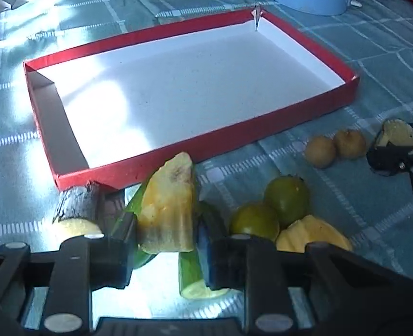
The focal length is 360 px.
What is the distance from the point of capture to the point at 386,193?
29.1 cm

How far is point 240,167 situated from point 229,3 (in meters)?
0.369

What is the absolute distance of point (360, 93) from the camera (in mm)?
395

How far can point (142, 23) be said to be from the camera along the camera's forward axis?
48.1 centimetres

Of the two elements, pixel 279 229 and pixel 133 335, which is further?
pixel 279 229

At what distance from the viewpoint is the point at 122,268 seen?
0.100 meters

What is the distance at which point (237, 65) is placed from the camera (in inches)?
15.95

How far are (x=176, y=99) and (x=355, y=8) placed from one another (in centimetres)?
46.8

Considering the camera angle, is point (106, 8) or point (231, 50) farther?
point (106, 8)

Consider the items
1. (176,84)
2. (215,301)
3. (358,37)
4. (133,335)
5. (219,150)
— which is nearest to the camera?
(133,335)

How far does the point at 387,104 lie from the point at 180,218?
0.346m

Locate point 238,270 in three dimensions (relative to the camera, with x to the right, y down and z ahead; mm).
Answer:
(10, 30, 102)

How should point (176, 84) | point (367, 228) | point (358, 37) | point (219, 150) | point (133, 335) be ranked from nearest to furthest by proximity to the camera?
point (133, 335), point (367, 228), point (219, 150), point (176, 84), point (358, 37)

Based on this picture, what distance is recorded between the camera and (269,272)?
86mm

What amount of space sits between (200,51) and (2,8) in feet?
1.374

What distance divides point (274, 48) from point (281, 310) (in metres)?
0.417

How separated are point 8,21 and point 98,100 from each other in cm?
29.6

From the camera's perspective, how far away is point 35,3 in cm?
52.7

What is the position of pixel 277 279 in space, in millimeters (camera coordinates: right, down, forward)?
(17, 26, 81)

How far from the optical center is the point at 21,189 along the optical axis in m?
0.263

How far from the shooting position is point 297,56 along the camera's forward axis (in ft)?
1.383

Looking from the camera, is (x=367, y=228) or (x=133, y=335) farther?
(x=367, y=228)

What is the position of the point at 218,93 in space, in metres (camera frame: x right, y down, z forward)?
(0.013, -0.077, 0.366)
